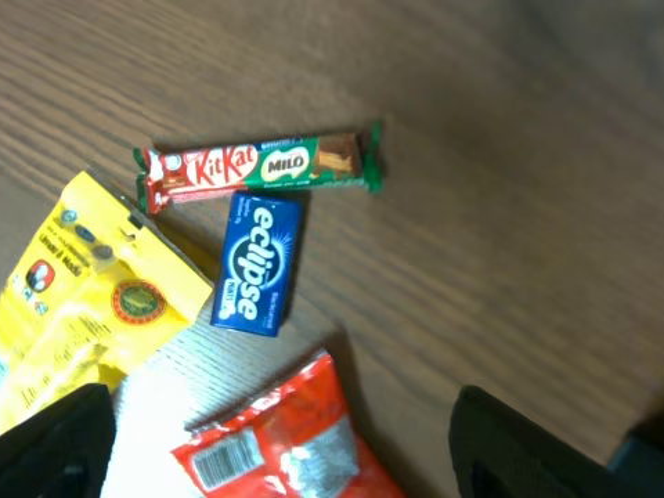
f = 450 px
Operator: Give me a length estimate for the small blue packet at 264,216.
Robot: About 7.5 centimeters.
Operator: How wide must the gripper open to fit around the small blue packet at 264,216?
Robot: roughly 4.0 centimeters
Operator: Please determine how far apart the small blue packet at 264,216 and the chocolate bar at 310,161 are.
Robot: I get 4.0 centimeters.
